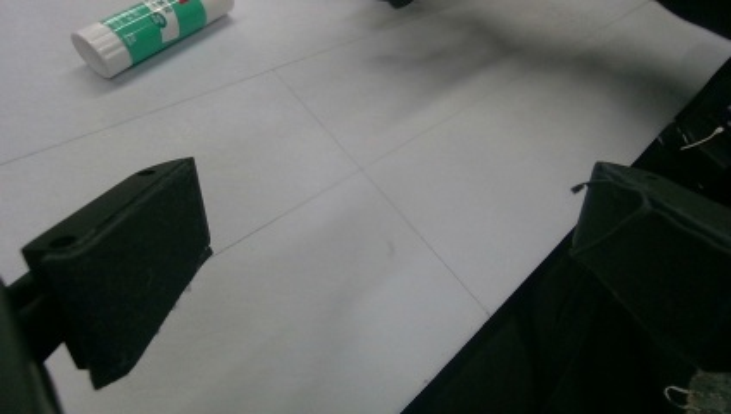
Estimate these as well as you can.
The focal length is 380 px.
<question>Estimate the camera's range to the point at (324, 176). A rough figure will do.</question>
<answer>8 inches.</answer>
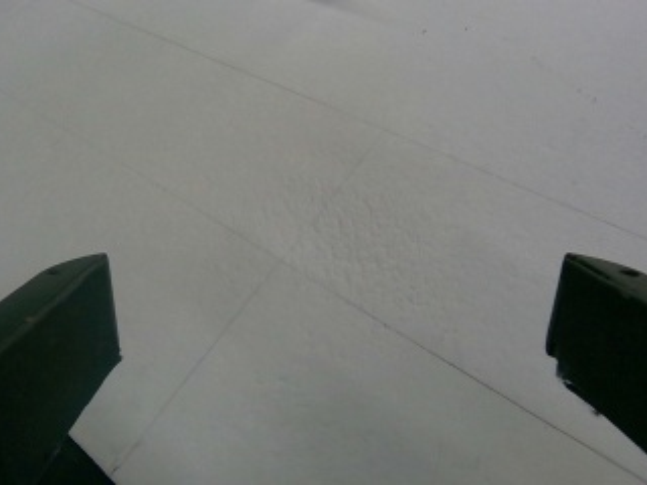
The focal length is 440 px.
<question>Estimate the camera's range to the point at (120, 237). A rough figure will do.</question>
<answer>8 inches.</answer>
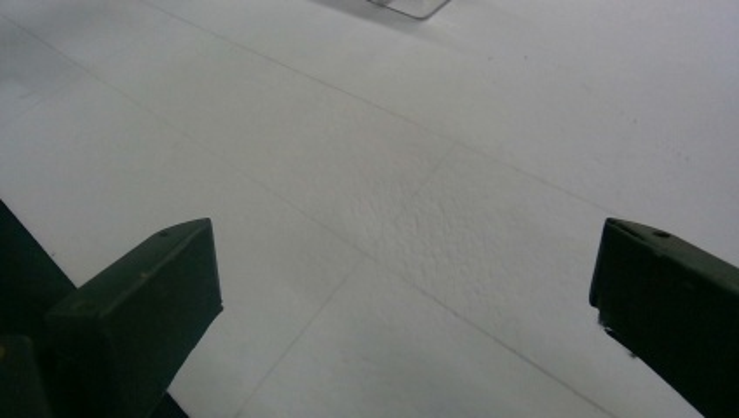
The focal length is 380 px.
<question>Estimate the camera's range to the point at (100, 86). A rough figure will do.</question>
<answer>12 inches.</answer>
